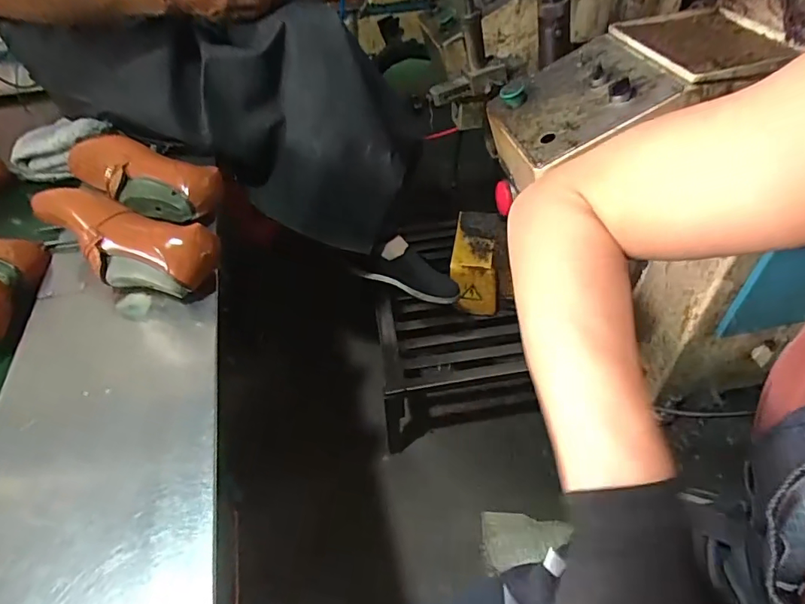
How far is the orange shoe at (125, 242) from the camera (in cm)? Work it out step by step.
Edges: (31, 208), (217, 267)
Actual size parallel to the image plane ≈ 24.8 cm
Apparent size = √((217 − 31)² + (267 − 208)²) = 195 px
Focal length ≈ 490 px
Distance from the camera = focal length × actual size ÷ apparent size = 490 × 24.8 ÷ 195 = 62.3 cm
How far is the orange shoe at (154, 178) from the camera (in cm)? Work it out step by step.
Edges: (69, 153), (218, 204)
Actual size parallel to the image plane ≈ 22.9 cm
Apparent size = √((218 − 69)² + (204 − 153)²) = 157 px
Distance from the camera = focal length × actual size ÷ apparent size = 490 × 22.9 ÷ 157 = 71.5 cm
